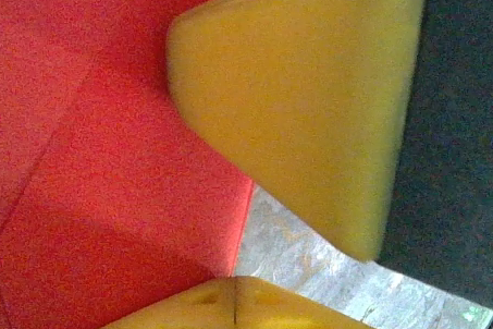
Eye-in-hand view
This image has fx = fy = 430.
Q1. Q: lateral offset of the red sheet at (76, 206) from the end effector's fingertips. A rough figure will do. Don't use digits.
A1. left by two centimetres

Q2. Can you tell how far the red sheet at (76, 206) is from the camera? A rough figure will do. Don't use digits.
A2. six centimetres

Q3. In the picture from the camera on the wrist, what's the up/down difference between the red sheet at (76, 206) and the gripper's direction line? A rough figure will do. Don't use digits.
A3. up by four centimetres

